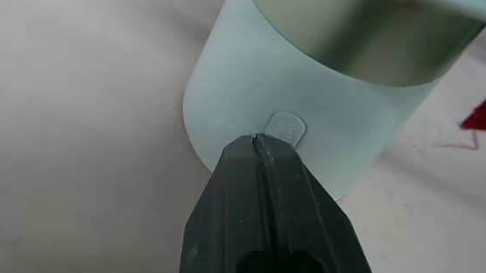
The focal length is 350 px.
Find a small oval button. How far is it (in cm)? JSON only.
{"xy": [287, 125], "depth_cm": 10.3}
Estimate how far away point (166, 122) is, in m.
0.139
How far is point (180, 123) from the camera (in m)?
0.141
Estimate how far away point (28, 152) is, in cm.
11.5
